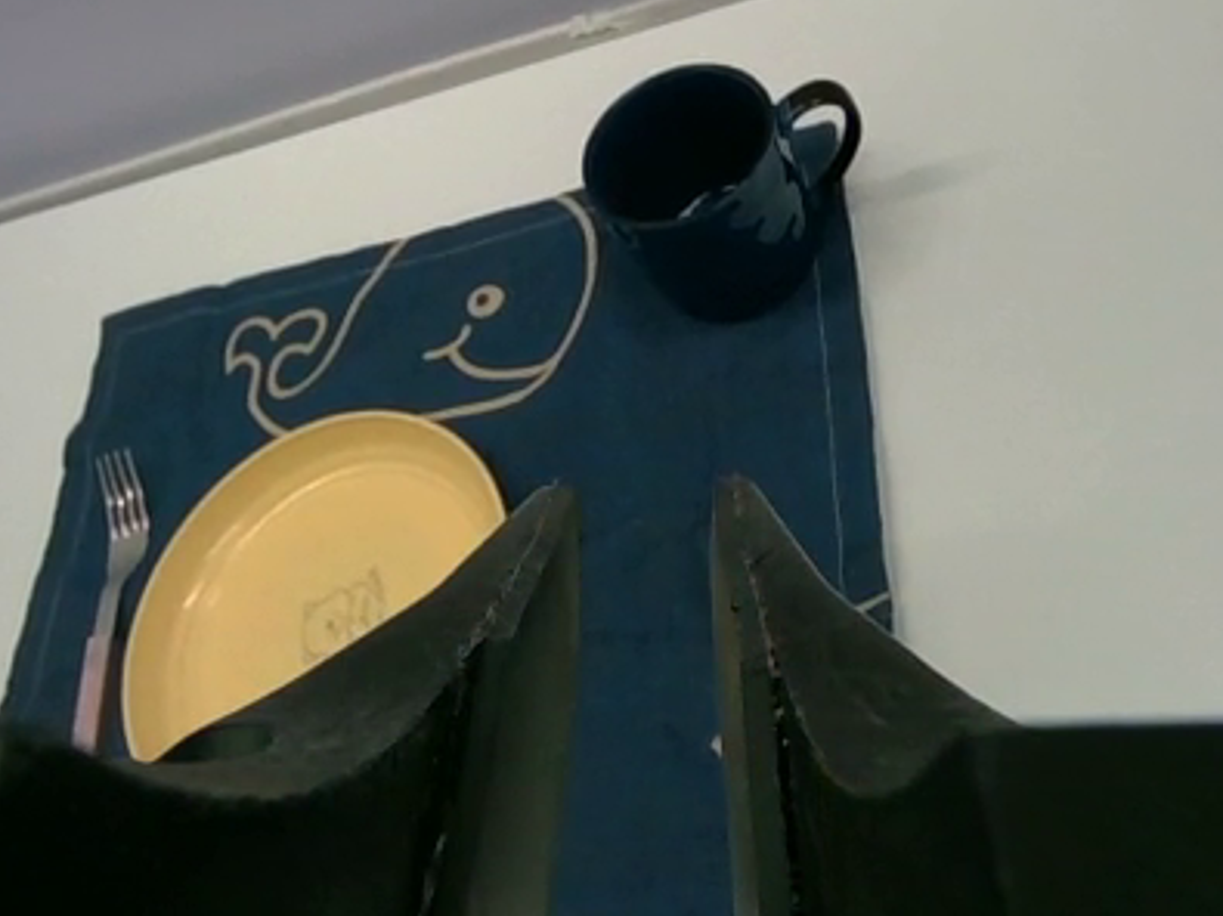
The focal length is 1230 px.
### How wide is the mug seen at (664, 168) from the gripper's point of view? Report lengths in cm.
11.0cm.

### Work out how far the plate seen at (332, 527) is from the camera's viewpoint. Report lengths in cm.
58.5cm.

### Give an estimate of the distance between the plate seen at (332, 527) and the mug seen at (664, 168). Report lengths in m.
0.232m.

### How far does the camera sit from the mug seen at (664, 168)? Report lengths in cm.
56.8cm.

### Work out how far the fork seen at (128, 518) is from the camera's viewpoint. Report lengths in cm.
64.0cm.

